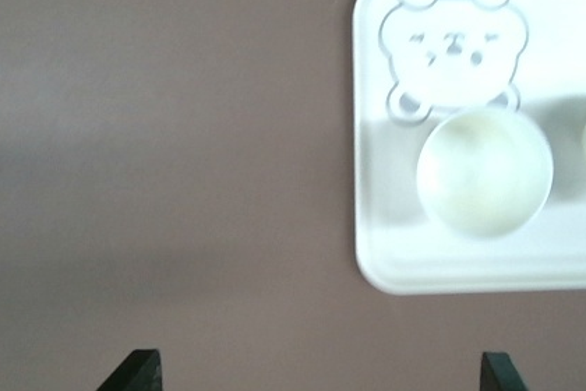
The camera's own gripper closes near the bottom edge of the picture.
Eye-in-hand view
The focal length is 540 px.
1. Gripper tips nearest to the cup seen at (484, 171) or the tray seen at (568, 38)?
the cup
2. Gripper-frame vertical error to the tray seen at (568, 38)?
up: 5.5 inches
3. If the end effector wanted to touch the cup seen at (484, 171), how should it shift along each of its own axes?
right: 4.0 inches, up: 1.8 inches and forward: 8.8 inches
